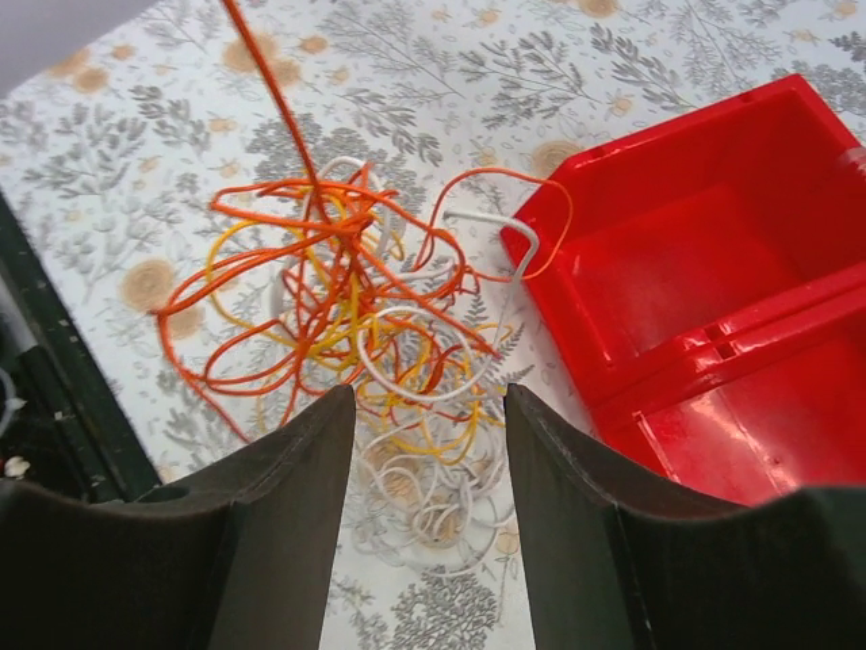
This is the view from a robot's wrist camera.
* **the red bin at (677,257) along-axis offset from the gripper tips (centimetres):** 17.3
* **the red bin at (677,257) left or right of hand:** right
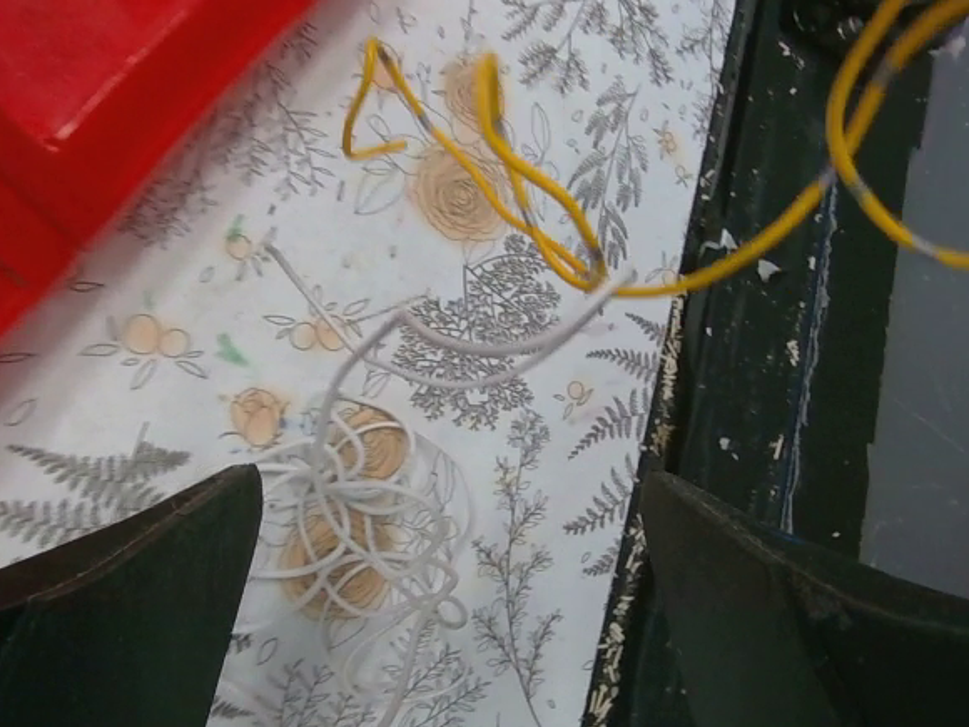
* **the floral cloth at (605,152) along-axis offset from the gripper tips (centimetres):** 18.6
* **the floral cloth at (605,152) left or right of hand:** right
